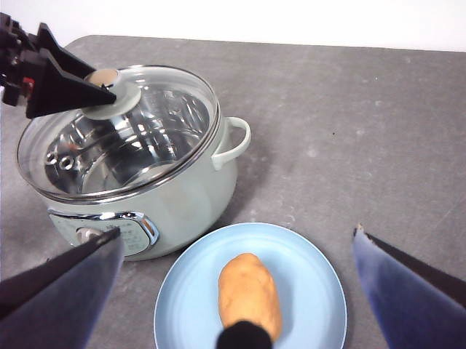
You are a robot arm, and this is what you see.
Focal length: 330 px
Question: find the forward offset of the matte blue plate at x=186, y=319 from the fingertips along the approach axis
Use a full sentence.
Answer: The axial distance from the jaws to the matte blue plate at x=186, y=319 is 16.4 cm.

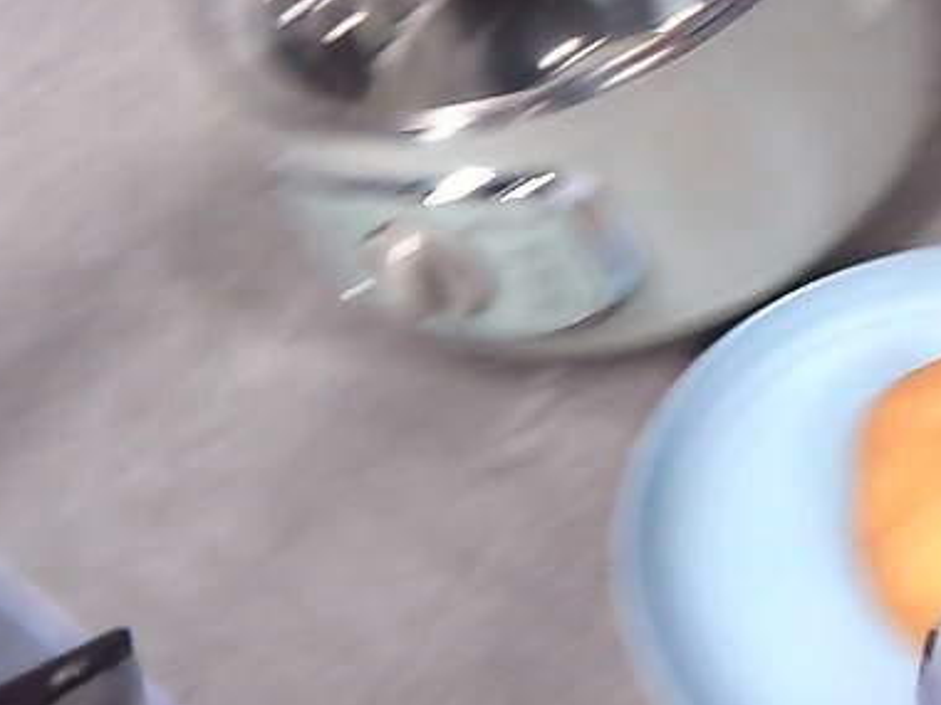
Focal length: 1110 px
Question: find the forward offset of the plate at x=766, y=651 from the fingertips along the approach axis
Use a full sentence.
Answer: The axial distance from the jaws to the plate at x=766, y=651 is 17.9 cm.

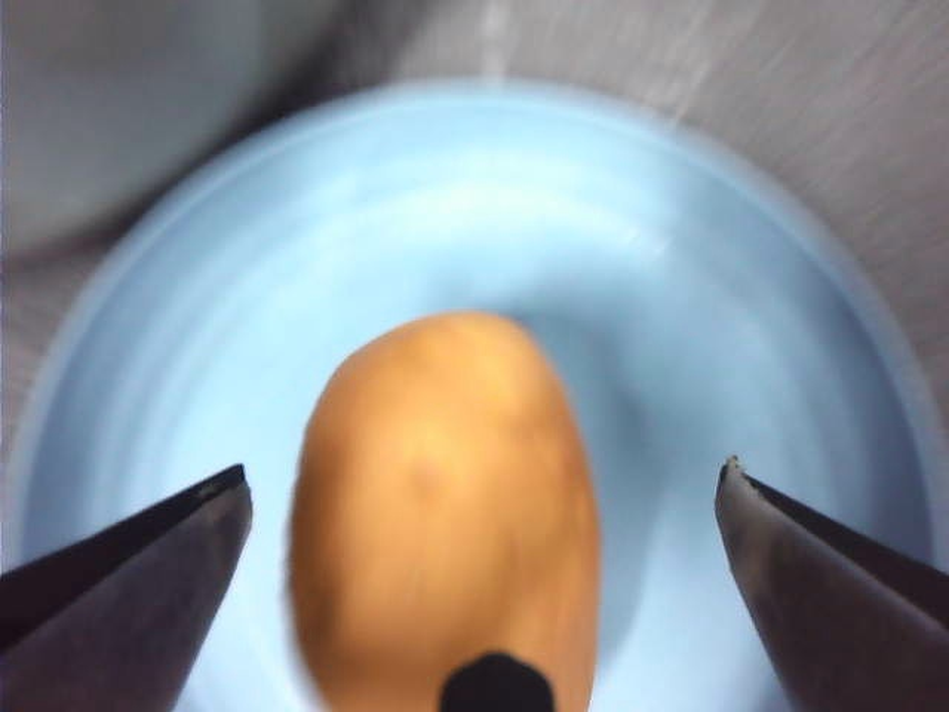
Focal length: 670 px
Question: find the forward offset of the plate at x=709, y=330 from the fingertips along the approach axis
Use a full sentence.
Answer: The axial distance from the jaws to the plate at x=709, y=330 is 4.0 cm.

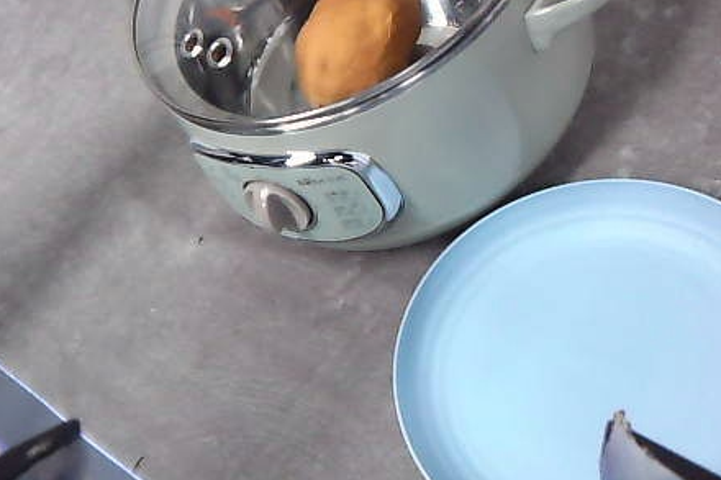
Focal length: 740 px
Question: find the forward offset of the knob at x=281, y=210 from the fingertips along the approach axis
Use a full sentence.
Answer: The axial distance from the jaws to the knob at x=281, y=210 is 26.4 cm.

